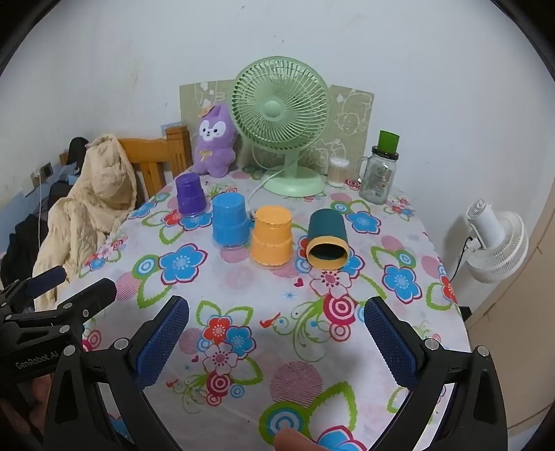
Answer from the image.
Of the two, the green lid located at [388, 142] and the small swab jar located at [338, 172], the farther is the small swab jar.
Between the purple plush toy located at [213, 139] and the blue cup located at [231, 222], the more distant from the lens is the purple plush toy.
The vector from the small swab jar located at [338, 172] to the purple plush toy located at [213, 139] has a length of 35.9 centimetres.
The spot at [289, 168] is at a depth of 53.8 centimetres.
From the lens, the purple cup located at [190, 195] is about 40.8 centimetres away.
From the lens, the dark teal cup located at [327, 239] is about 30.5 centimetres away.
